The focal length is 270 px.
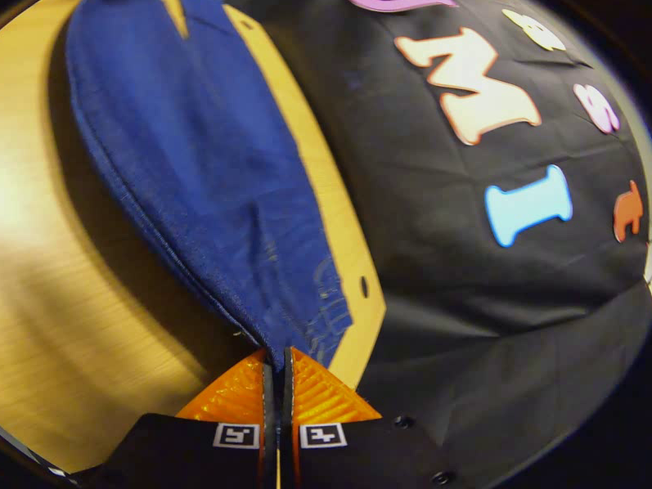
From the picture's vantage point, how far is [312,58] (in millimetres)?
517

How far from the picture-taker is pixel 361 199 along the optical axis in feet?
2.181

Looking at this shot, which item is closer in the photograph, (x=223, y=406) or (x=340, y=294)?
(x=223, y=406)

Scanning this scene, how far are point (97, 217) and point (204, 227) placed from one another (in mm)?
85

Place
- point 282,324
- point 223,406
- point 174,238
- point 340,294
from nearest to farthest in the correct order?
point 223,406, point 174,238, point 282,324, point 340,294

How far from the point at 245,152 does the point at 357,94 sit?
0.439m

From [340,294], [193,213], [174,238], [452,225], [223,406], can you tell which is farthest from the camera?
[452,225]

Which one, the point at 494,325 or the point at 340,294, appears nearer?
the point at 340,294

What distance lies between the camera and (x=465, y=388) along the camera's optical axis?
59.8 cm

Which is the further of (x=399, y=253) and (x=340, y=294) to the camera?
(x=399, y=253)

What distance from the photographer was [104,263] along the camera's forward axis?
0.109 m

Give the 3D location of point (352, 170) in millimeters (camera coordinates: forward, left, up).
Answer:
(638, -71, 211)

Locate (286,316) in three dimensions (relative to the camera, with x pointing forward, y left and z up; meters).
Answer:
(0.264, 0.039, -0.087)

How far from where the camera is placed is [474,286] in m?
0.673

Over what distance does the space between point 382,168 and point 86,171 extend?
0.598 m

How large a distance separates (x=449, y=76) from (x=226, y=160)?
554 mm

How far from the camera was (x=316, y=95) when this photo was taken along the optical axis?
0.572 metres

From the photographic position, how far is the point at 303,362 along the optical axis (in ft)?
0.382

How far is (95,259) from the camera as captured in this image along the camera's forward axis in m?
0.104

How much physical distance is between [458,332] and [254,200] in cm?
82.7

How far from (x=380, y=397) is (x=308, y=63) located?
3.629ft

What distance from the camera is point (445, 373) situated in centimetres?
68.5

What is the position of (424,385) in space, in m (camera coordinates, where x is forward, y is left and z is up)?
(0.671, -0.334, -0.495)
